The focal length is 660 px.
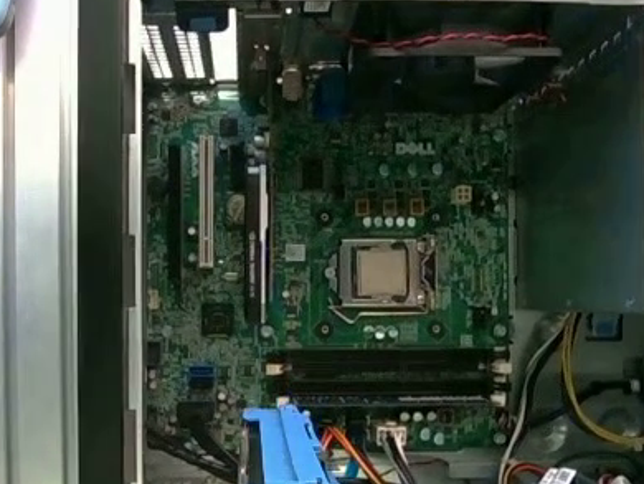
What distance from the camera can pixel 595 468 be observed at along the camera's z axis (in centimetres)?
44.4

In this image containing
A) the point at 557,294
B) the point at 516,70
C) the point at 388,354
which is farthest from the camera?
the point at 388,354

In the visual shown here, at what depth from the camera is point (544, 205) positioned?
427 millimetres

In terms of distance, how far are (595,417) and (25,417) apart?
0.393 m

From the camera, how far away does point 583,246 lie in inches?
14.79

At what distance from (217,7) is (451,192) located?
0.211m

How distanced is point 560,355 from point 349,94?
216 millimetres

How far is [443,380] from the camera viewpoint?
436 mm

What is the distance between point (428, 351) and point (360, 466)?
9.3 cm

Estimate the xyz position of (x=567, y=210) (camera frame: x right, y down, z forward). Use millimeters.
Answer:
(141, -17, 397)

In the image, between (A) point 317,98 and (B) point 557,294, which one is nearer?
(B) point 557,294

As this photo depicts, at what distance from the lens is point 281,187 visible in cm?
44.1

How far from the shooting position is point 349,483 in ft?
1.261

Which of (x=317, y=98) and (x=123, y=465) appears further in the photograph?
(x=317, y=98)

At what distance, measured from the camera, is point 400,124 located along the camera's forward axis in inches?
17.90

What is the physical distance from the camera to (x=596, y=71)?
0.367 m

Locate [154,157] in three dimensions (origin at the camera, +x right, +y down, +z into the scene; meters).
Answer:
(-0.112, -0.056, 0.432)

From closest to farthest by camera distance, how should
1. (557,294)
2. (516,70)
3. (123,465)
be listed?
1. (123,465)
2. (516,70)
3. (557,294)

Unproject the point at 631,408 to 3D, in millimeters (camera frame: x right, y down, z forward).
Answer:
(212, 115, 462)

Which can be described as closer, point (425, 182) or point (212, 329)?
point (212, 329)

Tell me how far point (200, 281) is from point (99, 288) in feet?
0.510

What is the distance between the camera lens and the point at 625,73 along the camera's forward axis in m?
0.341

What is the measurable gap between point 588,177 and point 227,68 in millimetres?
223
